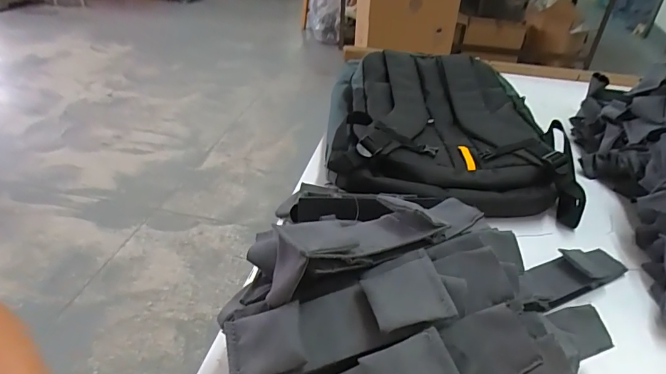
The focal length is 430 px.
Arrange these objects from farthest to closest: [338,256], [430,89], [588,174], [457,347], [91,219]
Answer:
[91,219] > [430,89] > [588,174] > [338,256] > [457,347]

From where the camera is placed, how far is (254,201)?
6.735 ft

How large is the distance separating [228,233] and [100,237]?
0.562 m

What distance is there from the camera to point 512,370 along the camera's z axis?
0.821 ft

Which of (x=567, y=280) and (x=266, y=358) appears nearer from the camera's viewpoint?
(x=266, y=358)

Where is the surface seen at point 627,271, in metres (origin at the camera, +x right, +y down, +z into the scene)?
(0.363, 0.105, 0.526)

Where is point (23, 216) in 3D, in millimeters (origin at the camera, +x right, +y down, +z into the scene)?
(-1442, 138, 1984)

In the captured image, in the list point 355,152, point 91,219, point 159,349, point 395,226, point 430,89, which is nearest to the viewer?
point 395,226

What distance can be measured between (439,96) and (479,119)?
112 mm

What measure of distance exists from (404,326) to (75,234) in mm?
1994

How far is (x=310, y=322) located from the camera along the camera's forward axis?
11.03 inches

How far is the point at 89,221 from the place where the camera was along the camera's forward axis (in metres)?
1.941

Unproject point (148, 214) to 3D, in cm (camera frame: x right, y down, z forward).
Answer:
(-87.1, 12.9, 201.2)

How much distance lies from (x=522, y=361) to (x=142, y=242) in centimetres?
178.7

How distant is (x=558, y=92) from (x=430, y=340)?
1.006m

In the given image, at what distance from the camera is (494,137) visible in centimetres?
65.4

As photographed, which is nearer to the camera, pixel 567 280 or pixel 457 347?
pixel 457 347

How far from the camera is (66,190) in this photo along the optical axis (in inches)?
88.72

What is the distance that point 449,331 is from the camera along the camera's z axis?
0.273 m

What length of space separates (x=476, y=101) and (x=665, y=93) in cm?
27.1

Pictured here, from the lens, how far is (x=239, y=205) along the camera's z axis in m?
2.037

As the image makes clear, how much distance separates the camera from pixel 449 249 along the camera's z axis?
323mm

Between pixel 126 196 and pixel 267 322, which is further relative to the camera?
pixel 126 196
